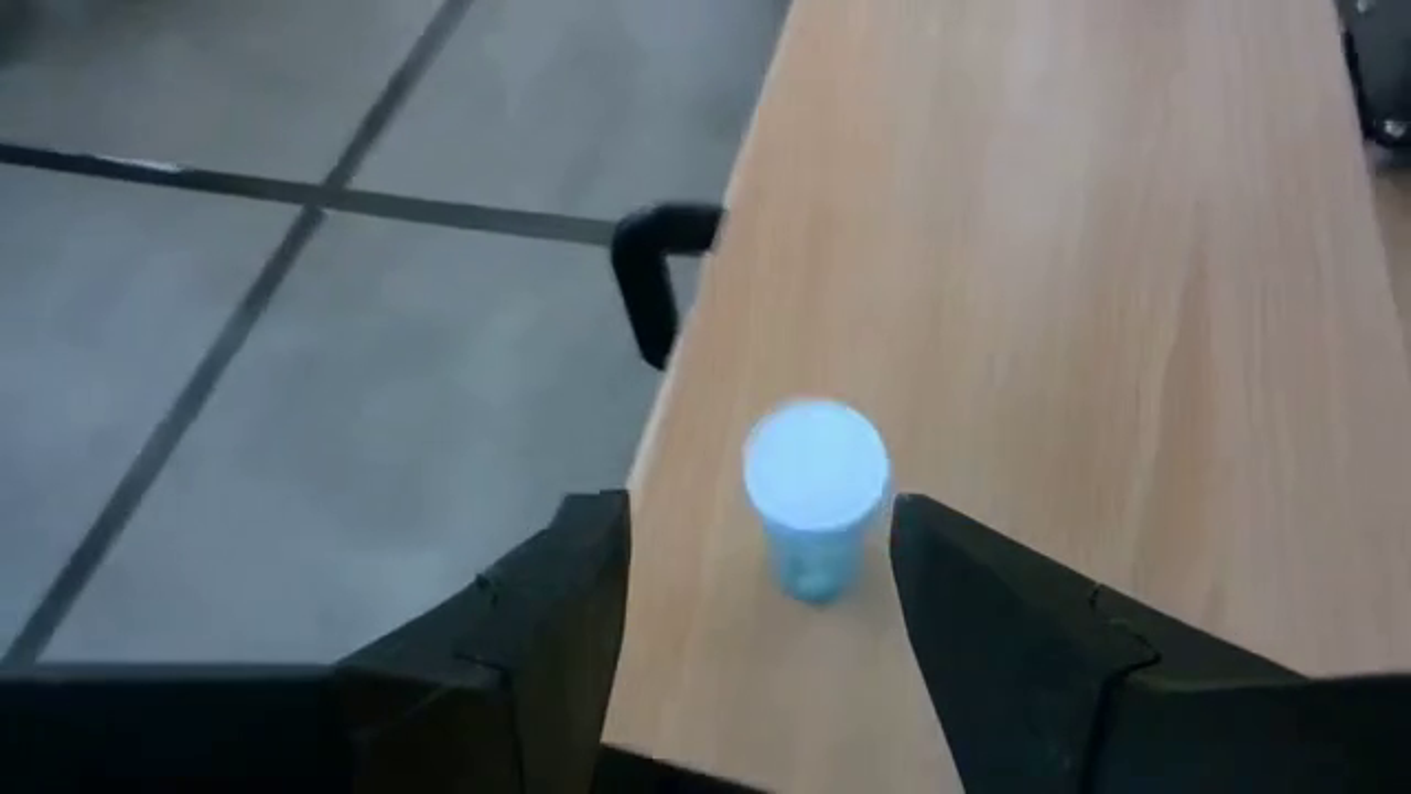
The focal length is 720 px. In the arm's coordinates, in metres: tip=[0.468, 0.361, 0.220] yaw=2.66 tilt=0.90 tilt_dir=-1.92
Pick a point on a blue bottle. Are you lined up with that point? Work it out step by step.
Blue bottle: at (814, 497)
Spot straight below the gripper: (804, 647)
Offset right in the picture ≈ 0.006 m
Offset up in the picture ≈ 0.011 m
Picture right, in the arm's axes = (cos(yaw), sin(yaw)) = (cos(2.66), sin(2.66)) = (-0.886, 0.463)
Picture up, in the arm's axes = (-sin(yaw), cos(yaw)) = (-0.463, -0.886)
Move = offset right × picture right + offset up × picture up = 0.006 × (-0.886, 0.463) + 0.011 × (-0.463, -0.886) = (-0.010, -0.007) m
Goal = tip + move = (0.468, 0.361) + (-0.010, -0.007) = (0.458, 0.354) m
Distance to move = √((-0.010)² + (-0.007)²) = 0.012 m
Lined up (within 0.02 m)? 0.012 < 0.02, so yes
